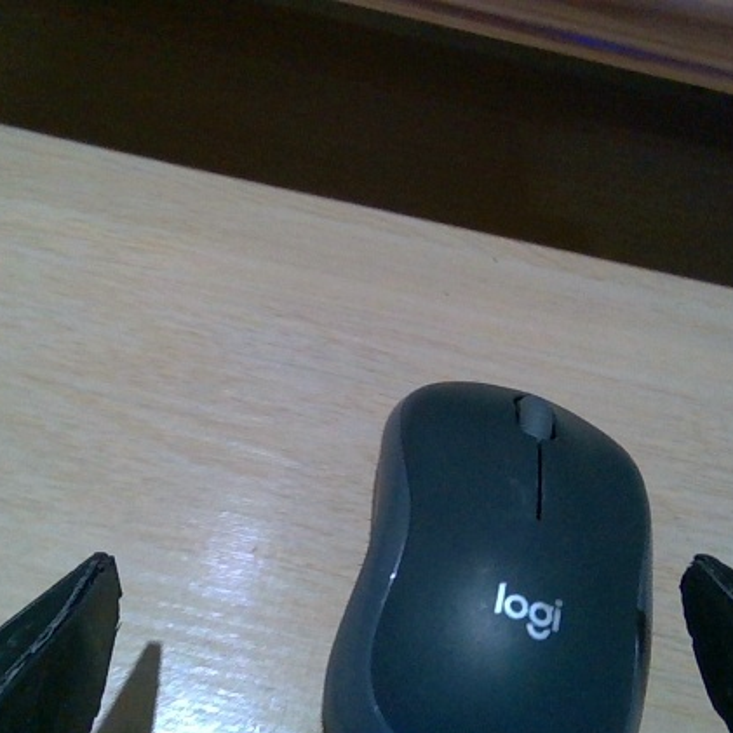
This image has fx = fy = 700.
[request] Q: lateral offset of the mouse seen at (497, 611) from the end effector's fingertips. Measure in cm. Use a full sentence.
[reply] For the fingers to line up with the mouse seen at (497, 611), the hand should shift 1.7 cm right.
